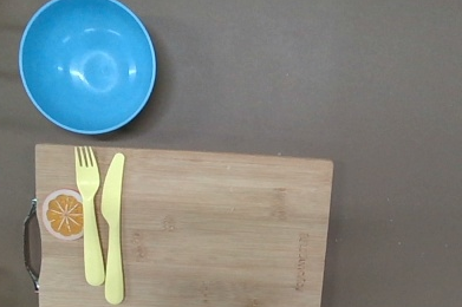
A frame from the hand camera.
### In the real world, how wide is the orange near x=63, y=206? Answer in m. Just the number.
0.045

